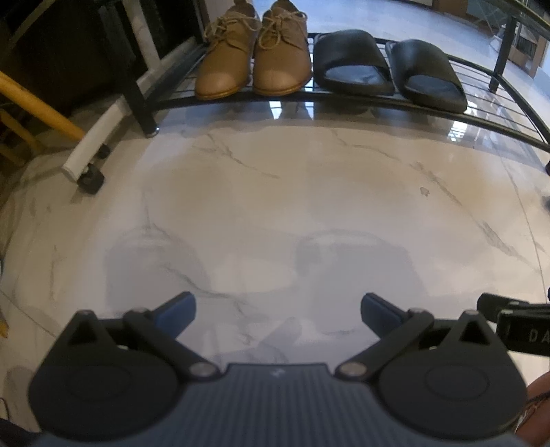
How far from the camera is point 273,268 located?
9.14 inches

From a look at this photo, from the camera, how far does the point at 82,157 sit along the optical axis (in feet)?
0.857

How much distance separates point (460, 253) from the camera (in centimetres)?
21.7

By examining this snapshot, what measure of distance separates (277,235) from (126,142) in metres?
0.332

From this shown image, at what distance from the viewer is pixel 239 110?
14.42 inches

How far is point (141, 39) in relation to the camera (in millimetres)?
303

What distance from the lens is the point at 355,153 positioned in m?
0.296

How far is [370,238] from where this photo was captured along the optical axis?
0.780 ft

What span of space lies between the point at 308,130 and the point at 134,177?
0.834ft

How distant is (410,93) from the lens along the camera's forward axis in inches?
10.51

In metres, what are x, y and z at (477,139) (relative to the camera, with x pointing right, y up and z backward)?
(0.332, 0.156, -0.301)

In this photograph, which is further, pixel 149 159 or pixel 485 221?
pixel 149 159

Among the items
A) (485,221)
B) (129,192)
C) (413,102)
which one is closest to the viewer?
(485,221)

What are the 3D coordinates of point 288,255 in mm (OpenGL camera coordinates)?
(11, -20, -237)

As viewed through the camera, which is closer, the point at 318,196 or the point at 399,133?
the point at 318,196

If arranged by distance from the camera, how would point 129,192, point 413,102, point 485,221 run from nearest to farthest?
point 485,221 → point 413,102 → point 129,192

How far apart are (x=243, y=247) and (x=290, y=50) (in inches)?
10.38

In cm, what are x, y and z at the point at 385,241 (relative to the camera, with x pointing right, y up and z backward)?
(10.7, -0.7, -23.4)

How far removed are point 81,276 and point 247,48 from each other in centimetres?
37.4

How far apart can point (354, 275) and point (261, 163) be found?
17.0cm

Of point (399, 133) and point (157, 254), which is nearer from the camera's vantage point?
point (157, 254)

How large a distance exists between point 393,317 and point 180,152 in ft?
1.093

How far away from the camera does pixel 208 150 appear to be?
1.065 feet
